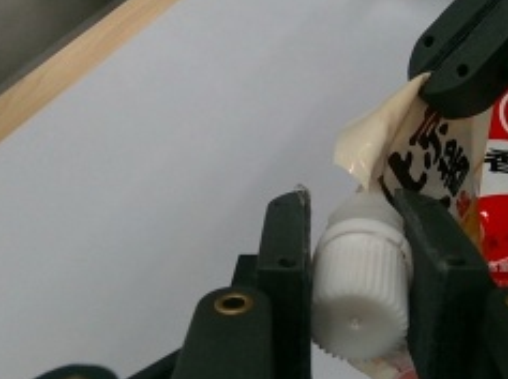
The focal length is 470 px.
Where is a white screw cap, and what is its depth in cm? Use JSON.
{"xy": [363, 264], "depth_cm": 8.6}
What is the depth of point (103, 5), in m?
1.642
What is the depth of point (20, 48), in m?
1.550
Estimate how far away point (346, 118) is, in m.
0.342
